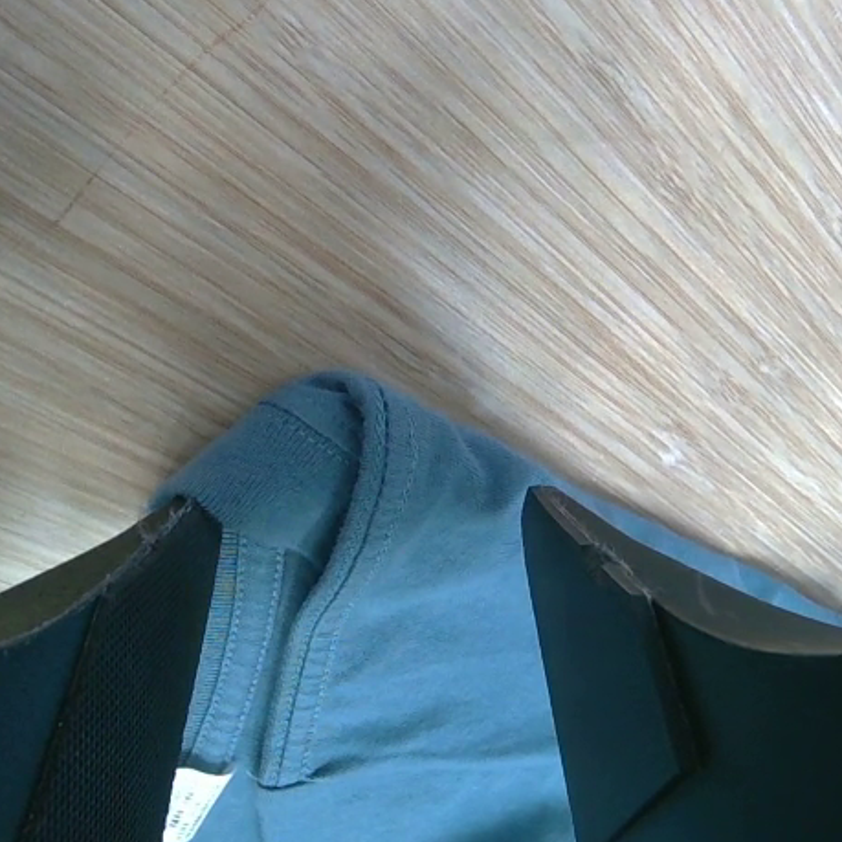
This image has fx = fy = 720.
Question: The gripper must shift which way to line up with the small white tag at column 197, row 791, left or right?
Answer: My answer: left.

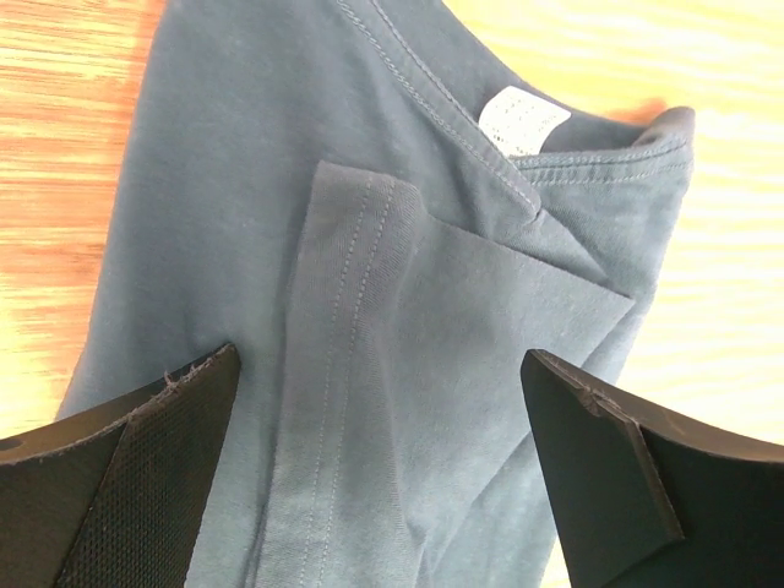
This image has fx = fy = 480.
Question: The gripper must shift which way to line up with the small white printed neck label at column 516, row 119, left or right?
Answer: My answer: right.

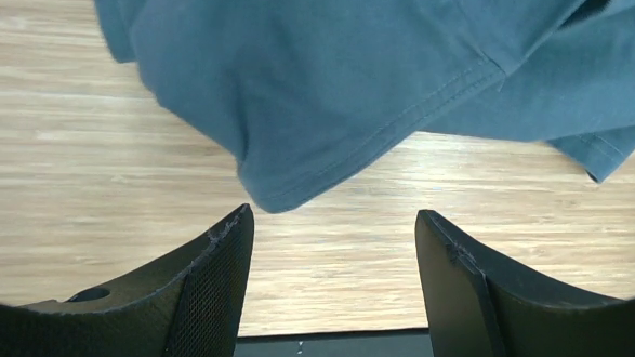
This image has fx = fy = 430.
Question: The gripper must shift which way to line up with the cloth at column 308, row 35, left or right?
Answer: My answer: left.

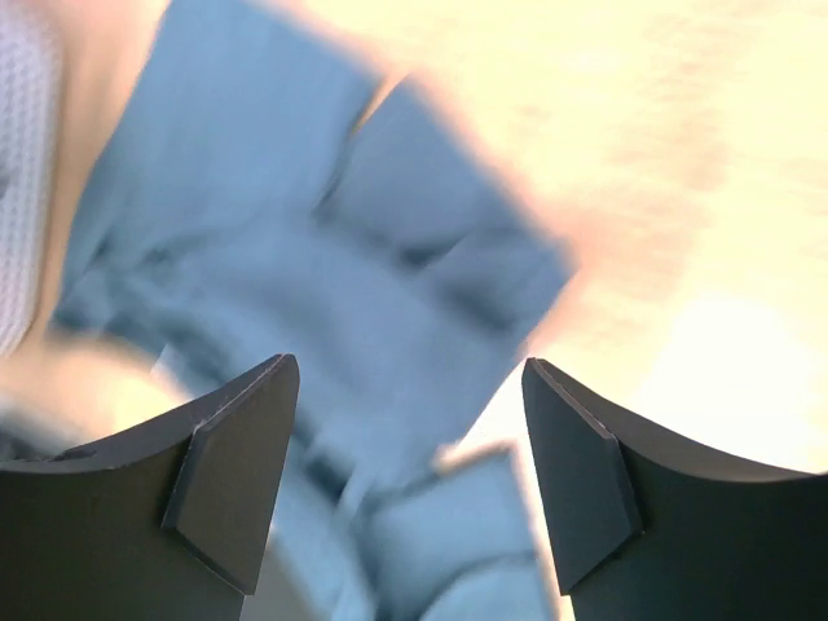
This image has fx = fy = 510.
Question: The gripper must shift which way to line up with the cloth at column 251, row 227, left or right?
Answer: My answer: left.

